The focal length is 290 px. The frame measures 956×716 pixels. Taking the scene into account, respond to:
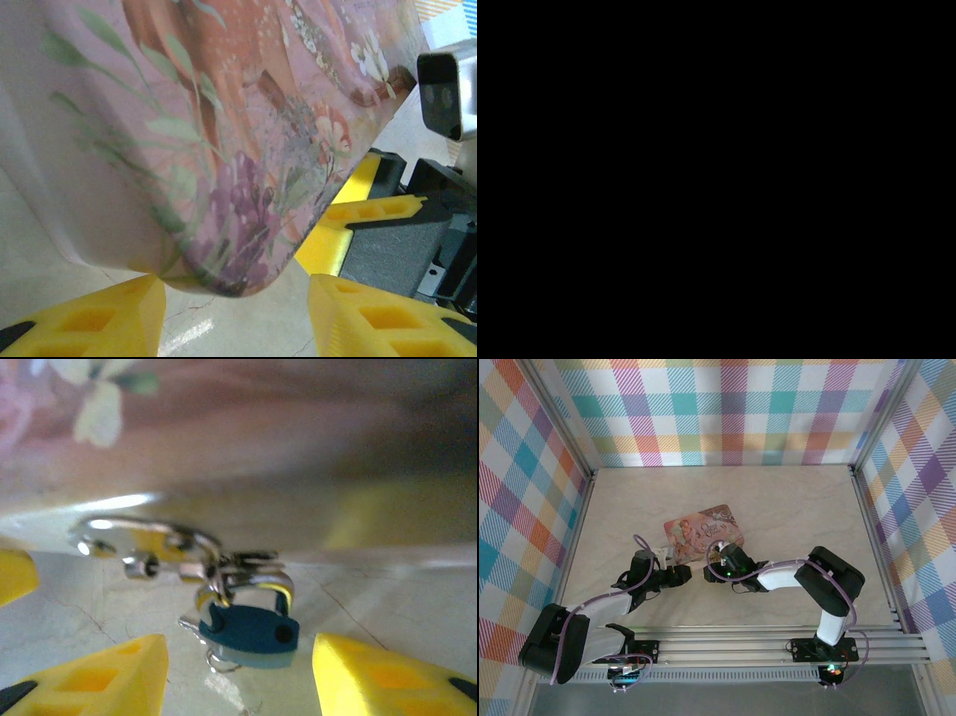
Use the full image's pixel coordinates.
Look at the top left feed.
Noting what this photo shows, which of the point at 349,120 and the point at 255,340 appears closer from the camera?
the point at 349,120

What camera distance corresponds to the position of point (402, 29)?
158 mm

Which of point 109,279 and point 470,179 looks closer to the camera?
point 109,279

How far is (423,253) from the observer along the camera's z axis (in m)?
0.125

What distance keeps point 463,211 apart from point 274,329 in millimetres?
116

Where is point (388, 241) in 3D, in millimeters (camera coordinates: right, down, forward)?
(66, 27, 124)

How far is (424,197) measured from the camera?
0.135 m

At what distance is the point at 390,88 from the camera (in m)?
0.127

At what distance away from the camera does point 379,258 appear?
0.419ft

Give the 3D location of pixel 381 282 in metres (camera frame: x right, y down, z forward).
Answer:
(0.067, 0.047, 0.132)

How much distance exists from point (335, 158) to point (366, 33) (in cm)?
6.7

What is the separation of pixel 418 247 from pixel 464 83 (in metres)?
0.073

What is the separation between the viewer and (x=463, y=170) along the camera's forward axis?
0.519 ft

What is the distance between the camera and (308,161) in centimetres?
7.7

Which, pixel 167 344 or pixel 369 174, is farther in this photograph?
pixel 369 174

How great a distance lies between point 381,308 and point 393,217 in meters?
0.066

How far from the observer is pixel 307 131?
3.06 inches

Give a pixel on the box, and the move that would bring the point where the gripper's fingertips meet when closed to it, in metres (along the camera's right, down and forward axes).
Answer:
(223, 149), offset (-0.003, -0.041, -0.034)
